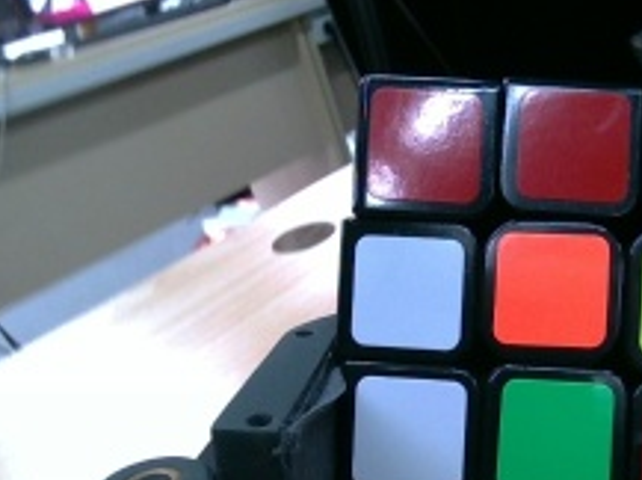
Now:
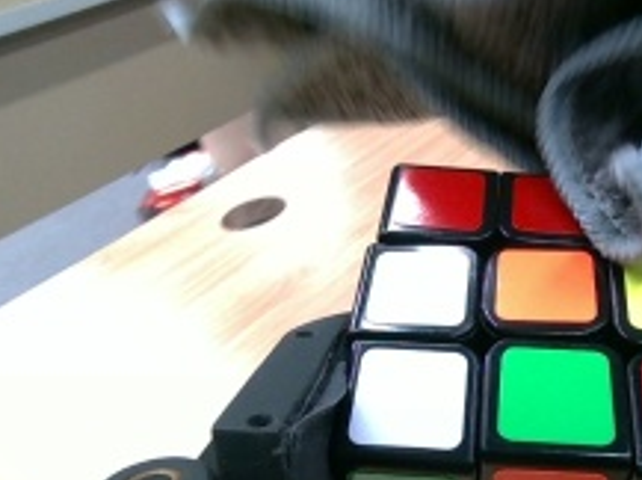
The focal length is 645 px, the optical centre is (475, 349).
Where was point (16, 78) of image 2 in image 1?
[84, 130]
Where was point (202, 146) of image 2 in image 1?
[252, 195]
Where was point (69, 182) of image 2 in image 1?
[127, 226]
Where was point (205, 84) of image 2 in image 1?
[257, 134]
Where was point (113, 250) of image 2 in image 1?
[168, 273]
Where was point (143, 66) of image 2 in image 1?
[200, 118]
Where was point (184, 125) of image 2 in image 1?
[237, 173]
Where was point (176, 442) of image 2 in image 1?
hidden
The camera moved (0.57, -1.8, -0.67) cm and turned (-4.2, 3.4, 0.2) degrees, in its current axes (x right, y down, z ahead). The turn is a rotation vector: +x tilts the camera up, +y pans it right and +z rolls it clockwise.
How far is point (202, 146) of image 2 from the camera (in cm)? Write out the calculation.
Same point in image 1: (252, 195)
Lens distortion: small
Corrected for the turn = (252, 195) rotated by (4.2, -3.4, -0.2) degrees = (202, 141)
Parallax in y = 141 - 146 = -5 px, too small to triangulate
Depth: about 214.1 cm
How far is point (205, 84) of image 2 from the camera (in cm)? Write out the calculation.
Same point in image 1: (257, 134)
Lens distortion: small
Corrected for the turn = (257, 134) rotated by (4.2, -3.4, -0.2) degrees = (206, 75)
Parallax in y = 75 - 84 = -9 px, too small to triangulate
Depth: about 163.3 cm
